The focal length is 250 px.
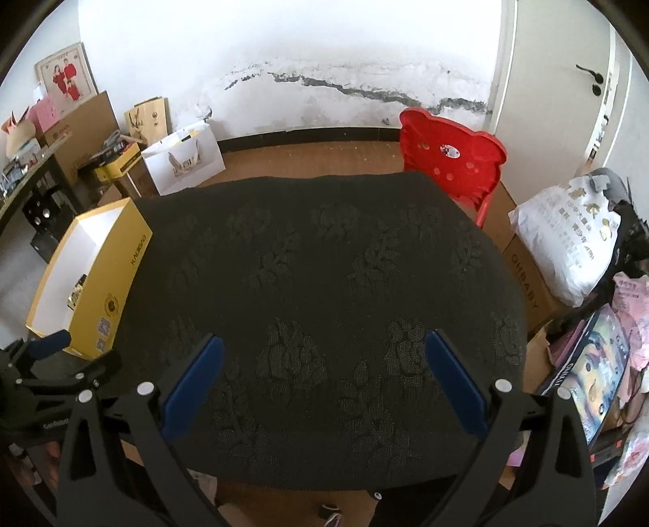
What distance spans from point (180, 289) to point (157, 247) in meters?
0.141

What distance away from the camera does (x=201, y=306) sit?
34.8cm

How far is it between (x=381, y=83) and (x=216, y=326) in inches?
62.62

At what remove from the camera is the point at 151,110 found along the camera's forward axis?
1.081 metres

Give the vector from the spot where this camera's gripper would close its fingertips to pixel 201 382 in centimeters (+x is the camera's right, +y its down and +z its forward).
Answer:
(-5.2, 1.1, -4.5)

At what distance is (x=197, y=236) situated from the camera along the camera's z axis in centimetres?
43.8

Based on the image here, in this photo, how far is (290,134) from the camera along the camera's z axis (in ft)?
4.908

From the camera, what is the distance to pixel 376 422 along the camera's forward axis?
9.69 inches

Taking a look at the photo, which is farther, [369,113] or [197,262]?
[369,113]

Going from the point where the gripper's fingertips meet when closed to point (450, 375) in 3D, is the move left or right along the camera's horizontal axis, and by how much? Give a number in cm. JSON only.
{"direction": "right", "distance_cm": 4.9}

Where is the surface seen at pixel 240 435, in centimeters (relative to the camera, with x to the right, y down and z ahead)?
(-10.4, 20.6, 23.8)

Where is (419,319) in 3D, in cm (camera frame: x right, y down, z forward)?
(13.0, 7.4, 32.4)

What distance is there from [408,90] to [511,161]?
793 millimetres

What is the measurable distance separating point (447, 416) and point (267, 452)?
22.1cm

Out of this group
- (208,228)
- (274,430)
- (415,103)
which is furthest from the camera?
(415,103)

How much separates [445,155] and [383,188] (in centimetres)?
28.2

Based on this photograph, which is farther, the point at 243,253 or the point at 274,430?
the point at 243,253

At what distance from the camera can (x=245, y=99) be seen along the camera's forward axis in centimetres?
127.6

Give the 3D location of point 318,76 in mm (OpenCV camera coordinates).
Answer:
(-45, -1147, 1184)

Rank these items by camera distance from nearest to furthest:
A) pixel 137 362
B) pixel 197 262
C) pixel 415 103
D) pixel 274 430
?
pixel 274 430 → pixel 137 362 → pixel 197 262 → pixel 415 103

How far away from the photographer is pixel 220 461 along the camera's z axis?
0.701 ft

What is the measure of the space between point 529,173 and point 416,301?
134.8 cm

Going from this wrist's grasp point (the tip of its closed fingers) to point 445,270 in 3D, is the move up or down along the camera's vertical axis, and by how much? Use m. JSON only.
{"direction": "up", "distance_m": 0.029}

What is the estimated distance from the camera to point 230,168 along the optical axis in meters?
1.424

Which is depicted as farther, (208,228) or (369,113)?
(369,113)

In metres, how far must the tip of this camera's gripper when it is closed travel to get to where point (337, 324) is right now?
0.202

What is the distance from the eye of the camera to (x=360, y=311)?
336mm
